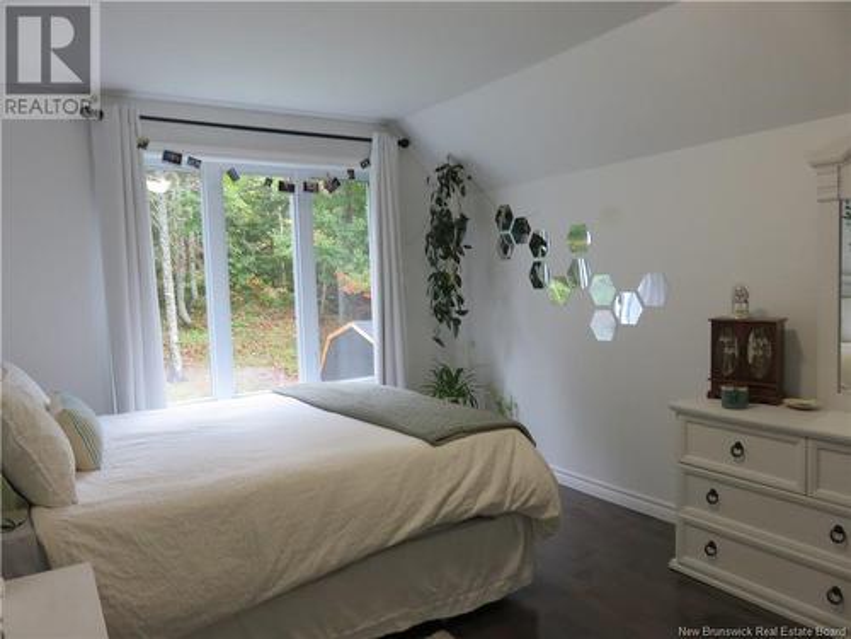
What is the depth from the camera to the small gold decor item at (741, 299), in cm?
266.0
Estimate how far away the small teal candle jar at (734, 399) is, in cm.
245.5
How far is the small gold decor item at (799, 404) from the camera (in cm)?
239.6
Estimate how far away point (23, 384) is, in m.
2.221
